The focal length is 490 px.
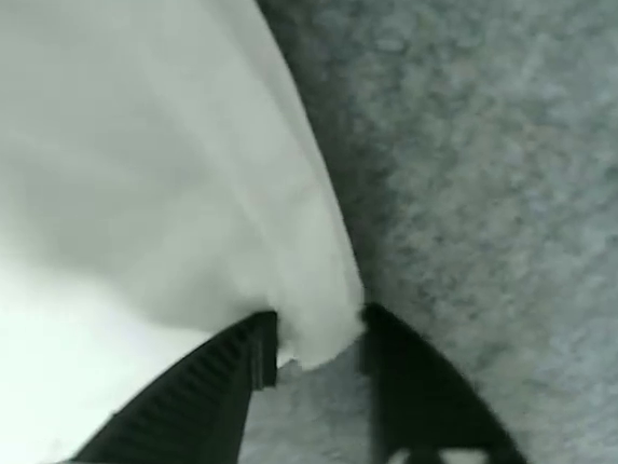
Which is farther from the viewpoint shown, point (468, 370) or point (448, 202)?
point (468, 370)

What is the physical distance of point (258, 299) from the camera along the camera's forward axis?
0.162m

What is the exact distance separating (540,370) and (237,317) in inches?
3.80

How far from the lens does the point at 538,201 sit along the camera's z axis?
112 mm

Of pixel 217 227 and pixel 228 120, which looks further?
pixel 217 227

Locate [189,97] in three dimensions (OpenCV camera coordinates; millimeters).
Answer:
(-30, -33, 121)

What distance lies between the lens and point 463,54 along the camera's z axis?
90 mm

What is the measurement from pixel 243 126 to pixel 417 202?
0.049m

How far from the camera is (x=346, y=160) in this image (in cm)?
9.9

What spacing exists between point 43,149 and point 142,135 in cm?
2.6

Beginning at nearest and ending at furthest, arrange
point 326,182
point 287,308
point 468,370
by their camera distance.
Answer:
point 326,182 < point 468,370 < point 287,308

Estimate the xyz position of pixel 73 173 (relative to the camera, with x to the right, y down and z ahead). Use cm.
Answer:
(-6.3, -1.6, 13.1)

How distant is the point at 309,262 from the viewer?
0.493ft

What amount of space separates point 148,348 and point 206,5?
11.1cm

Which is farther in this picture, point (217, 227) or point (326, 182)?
point (217, 227)

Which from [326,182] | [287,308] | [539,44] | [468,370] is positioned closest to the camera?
[539,44]

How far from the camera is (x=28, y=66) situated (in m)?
0.114

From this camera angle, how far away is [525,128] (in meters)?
0.100

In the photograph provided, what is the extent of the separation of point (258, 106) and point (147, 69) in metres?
0.028

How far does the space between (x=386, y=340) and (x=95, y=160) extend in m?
0.099

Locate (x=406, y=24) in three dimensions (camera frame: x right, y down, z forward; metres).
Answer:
(0.017, -0.036, 0.085)

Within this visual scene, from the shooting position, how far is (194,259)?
15.1 centimetres

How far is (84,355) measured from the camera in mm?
164
